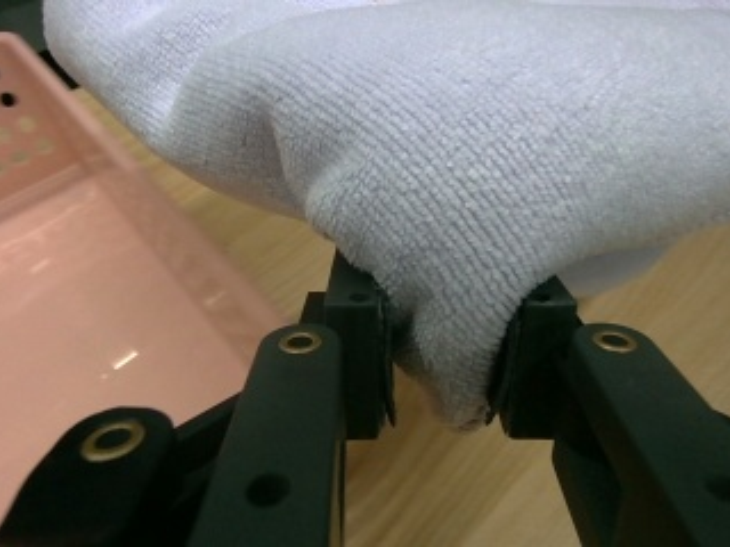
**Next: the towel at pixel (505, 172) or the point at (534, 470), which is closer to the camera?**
towel at pixel (505, 172)

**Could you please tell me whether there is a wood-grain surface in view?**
Yes, there is a surface with a wood-grain look in view.

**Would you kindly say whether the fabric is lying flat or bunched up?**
The fabric is bunched up, with loose folds.

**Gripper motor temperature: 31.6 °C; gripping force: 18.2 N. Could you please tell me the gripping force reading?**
The gripping force is 18.2 N.

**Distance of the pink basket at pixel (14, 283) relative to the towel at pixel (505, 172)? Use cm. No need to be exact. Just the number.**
29

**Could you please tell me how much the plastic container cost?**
Sorry, I can't tell its price from the photo.

